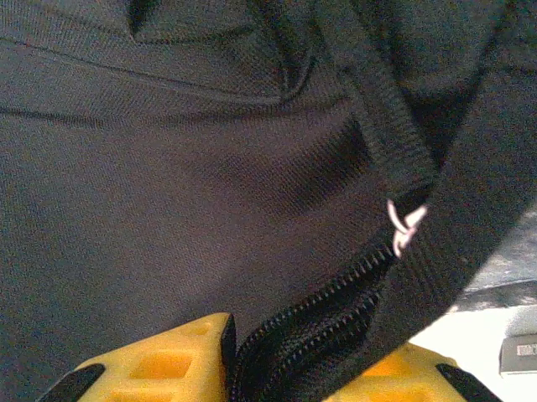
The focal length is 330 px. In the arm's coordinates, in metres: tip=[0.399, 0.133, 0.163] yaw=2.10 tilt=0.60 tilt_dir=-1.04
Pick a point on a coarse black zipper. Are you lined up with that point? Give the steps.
Coarse black zipper: at (310, 335)
Spot straight below the gripper: (270, 329)
Gap right in the picture ≈ 0.016 m
Gap up in the picture ≈ 0.013 m
Picture right, in the arm's axes = (cos(yaw), sin(yaw)) = (cos(2.10), sin(2.10)) = (-0.505, 0.863)
Picture up, in the arm's axes = (-sin(yaw), cos(yaw)) = (-0.863, -0.505)
Move = gap right * picture right + gap up * picture up = 0.016 * (-0.505, 0.863) + 0.013 * (-0.863, -0.505) = (-0.019, 0.007) m
Target = tip + move = (0.399, 0.133) + (-0.019, 0.007) = (0.380, 0.140) m
Length of the move = sqrt((-0.019)^2 + 0.007^2) = 0.02025 m
Lined up (within 0.02 m)? 0.02025 >= 0.02, so no
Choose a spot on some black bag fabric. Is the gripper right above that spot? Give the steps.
Black bag fabric: at (205, 155)
Spot straight below the gripper: (270, 329)
Gap right in the picture ≈ -0.085 m
Gap up in the picture ≈ 0.019 m
Picture right, in the arm's axes = (cos(yaw), sin(yaw)) = (cos(2.10), sin(2.10)) = (-0.505, 0.863)
Picture up, in the arm's axes = (-sin(yaw), cos(yaw)) = (-0.863, -0.505)
Move = gap right * picture right + gap up * picture up = -0.085 * (-0.505, 0.863) + 0.019 * (-0.863, -0.505) = (0.027, -0.083) m
Target = tip + move = (0.399, 0.133) + (0.027, -0.083) = (0.426, 0.050) m
Length of the move = sqrt(0.027^2 + (-0.083)^2) = 0.087 m
Lined up (within 0.02 m)? 0.087 >= 0.02, so no
